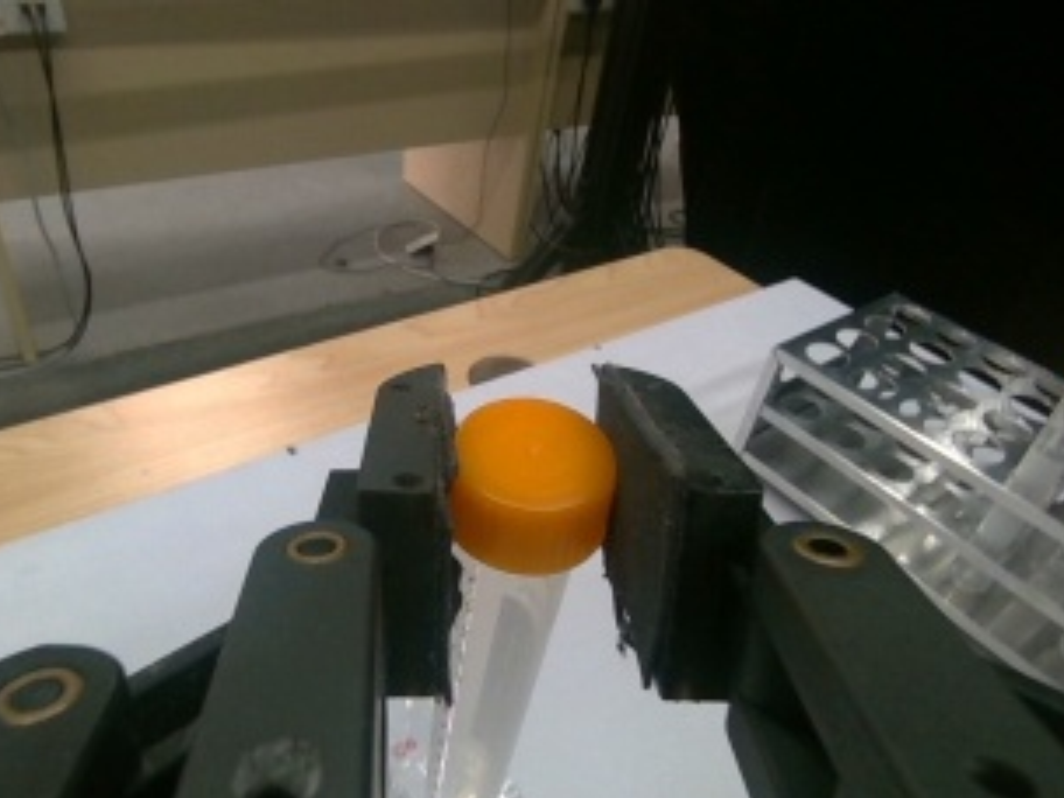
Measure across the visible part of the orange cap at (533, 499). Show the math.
Real size ≈ 2.0 cm
Endpoints: (533, 400), (533, 572)
Size in the image = 572 - 400 = 172 px
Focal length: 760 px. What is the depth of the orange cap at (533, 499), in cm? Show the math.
Distance = focal length * real size / size in the image = 760 * 2.0 / 172 = 8.8 cm
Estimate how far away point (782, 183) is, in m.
1.252
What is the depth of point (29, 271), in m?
1.770
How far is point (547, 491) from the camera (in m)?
0.080
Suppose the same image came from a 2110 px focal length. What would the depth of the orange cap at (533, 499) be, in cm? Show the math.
Distance = focal length * real size / size in the image = 2110 * 2.0 / 172 = 24.5 cm
